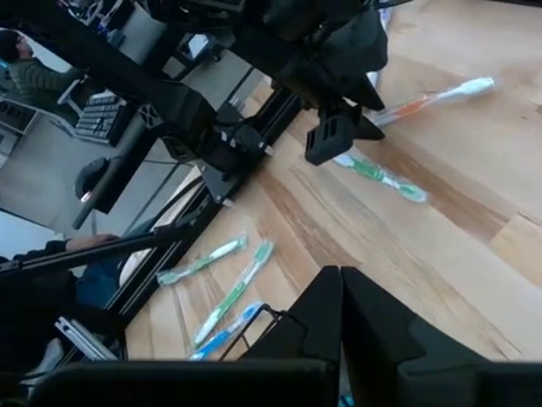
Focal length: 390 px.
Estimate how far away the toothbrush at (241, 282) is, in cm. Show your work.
True size ≈ 18.2 cm
Edges: (195, 348), (271, 241)
Apparent size = √((271 − 195)² + (348 − 241)²) = 131 px
Distance = focal length × true size ÷ apparent size = 390 × 18.2 ÷ 131 = 54.2 cm
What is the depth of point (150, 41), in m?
0.90
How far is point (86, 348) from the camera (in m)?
0.61
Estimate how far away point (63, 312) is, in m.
0.62
